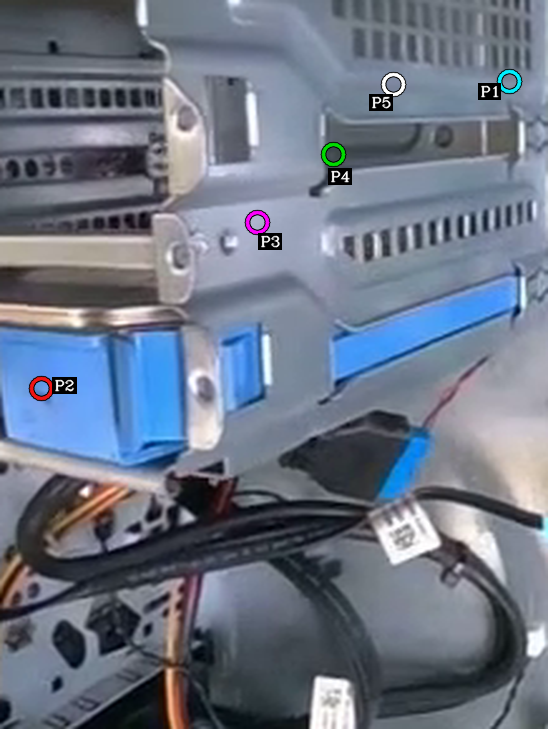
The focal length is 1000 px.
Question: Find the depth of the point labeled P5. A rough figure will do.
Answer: 0.19 m

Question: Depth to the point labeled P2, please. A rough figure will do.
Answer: 0.16 m

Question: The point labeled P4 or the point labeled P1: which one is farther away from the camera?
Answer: The point labeled P1

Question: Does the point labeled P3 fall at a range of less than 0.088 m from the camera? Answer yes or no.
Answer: No

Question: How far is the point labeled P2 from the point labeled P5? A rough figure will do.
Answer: 0.09 m

